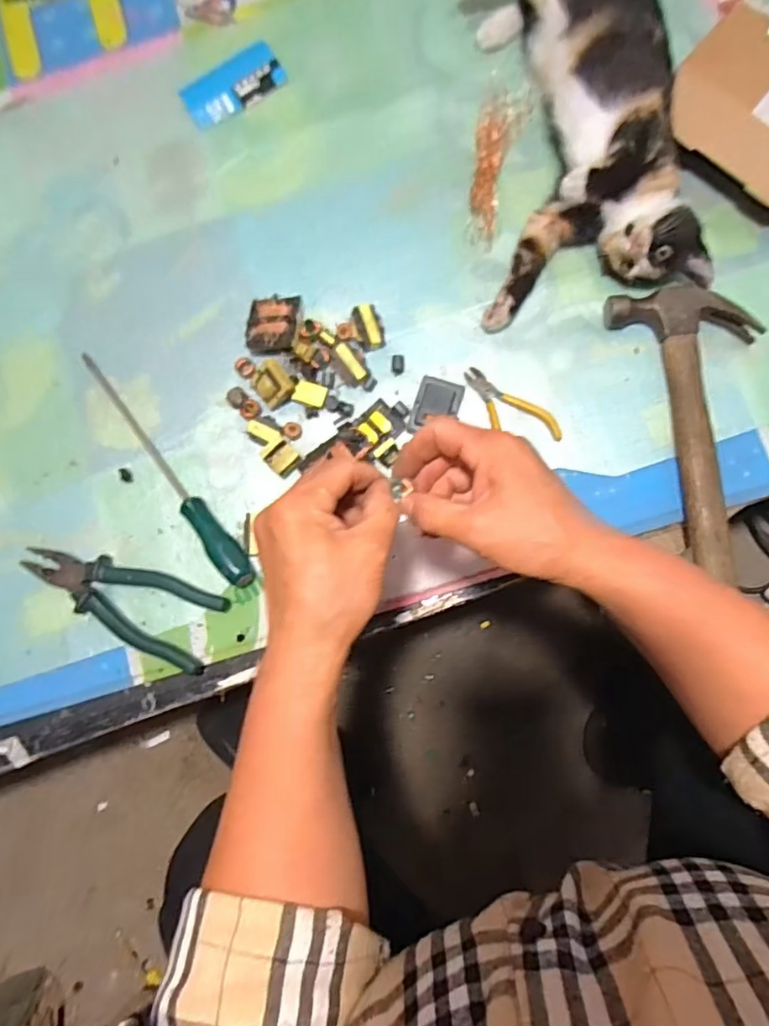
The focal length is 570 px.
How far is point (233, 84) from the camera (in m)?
0.59
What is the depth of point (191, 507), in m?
0.54
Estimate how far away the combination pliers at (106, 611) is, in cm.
52.7
